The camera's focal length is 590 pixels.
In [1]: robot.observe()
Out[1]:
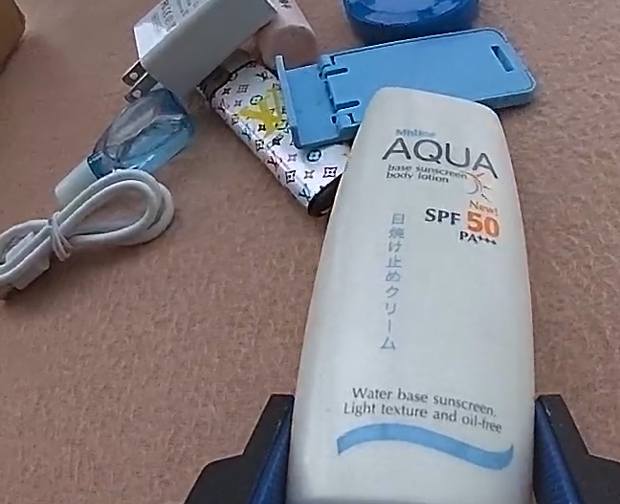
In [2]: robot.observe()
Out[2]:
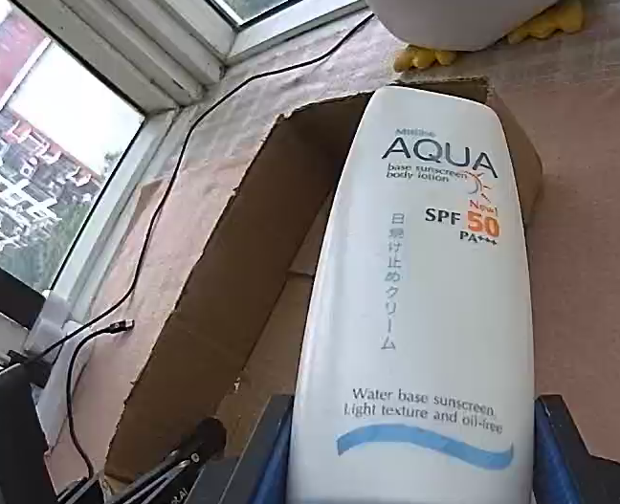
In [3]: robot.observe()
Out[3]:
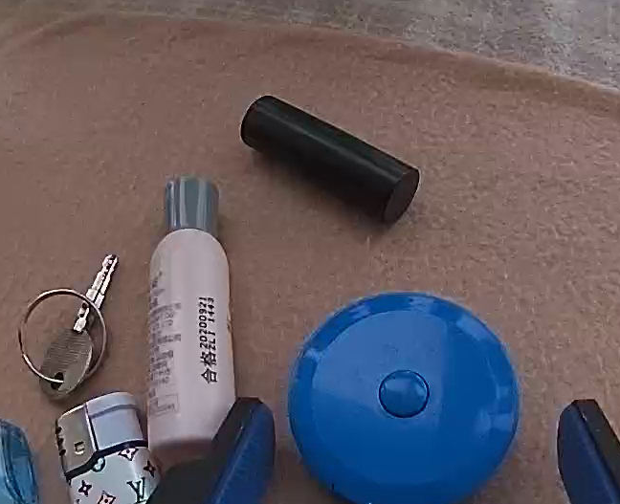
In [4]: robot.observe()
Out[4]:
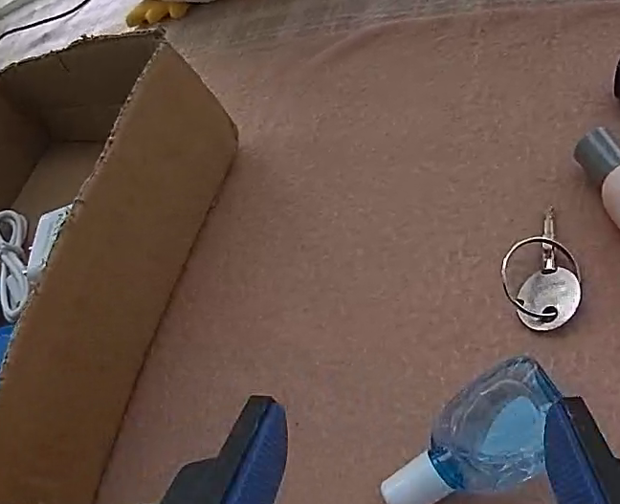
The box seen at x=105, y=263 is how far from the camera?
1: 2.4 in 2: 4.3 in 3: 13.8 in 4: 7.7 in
4
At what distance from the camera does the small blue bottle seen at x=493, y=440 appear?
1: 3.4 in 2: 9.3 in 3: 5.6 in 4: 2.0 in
3
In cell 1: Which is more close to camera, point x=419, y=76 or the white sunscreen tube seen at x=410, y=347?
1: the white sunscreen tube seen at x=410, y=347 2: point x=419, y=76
1
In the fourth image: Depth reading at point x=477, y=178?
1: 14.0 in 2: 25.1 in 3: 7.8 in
3
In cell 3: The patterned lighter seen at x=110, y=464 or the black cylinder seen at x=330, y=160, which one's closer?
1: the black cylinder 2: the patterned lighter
2
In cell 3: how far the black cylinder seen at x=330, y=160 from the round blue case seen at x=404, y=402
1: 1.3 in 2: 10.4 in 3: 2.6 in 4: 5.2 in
3
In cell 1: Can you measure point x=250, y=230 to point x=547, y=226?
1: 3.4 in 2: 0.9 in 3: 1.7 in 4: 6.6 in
1
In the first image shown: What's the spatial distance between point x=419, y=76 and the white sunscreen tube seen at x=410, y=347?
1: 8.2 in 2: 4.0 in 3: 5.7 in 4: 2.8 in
2
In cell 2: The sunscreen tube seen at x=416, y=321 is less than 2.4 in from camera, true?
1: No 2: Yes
1
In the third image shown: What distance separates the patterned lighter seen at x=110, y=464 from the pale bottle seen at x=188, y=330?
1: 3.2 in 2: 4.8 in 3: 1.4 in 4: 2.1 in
3
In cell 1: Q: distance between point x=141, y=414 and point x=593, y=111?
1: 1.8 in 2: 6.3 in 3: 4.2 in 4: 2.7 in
2
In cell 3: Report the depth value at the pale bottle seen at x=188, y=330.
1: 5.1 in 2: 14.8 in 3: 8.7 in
1
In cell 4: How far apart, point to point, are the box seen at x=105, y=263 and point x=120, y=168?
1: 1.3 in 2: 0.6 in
1
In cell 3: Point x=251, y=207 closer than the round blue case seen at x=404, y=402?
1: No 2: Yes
1
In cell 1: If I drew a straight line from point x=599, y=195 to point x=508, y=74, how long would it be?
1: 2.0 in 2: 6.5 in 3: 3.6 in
1
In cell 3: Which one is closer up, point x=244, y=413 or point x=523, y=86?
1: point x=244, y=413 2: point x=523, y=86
1
